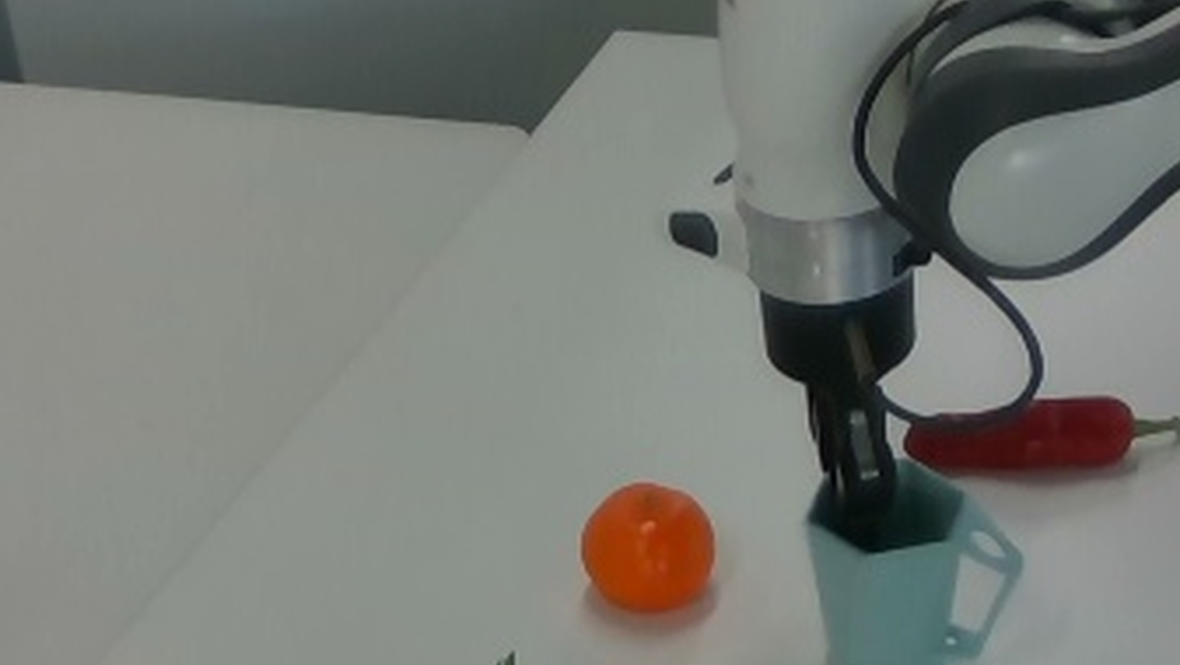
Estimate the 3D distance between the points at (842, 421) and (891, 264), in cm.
9.0
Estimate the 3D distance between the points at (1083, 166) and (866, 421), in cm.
23.2
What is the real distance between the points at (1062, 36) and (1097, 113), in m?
0.043
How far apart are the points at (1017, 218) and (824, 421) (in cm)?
23.2
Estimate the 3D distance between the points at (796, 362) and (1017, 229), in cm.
19.4
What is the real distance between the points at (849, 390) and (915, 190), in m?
0.172
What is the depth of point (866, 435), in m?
1.046
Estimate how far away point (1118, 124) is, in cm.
82.9
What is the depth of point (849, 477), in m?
1.040
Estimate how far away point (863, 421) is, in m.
1.048
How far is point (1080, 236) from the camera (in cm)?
85.7
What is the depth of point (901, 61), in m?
0.926
